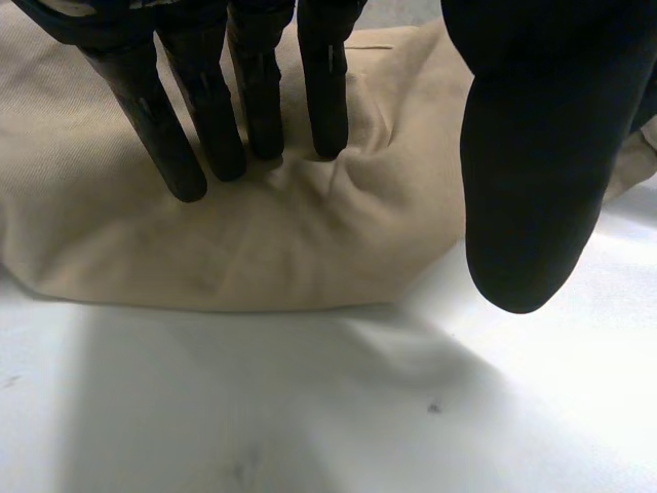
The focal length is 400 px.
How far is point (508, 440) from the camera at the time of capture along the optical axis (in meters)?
0.240

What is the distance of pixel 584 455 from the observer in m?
0.236

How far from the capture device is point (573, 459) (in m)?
0.235

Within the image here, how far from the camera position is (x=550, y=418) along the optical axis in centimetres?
24.6

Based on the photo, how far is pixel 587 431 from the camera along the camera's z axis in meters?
0.243

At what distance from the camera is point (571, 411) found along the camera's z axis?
0.248m

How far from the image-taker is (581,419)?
0.806ft

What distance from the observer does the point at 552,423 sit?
0.245 m

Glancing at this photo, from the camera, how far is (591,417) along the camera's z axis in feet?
0.807
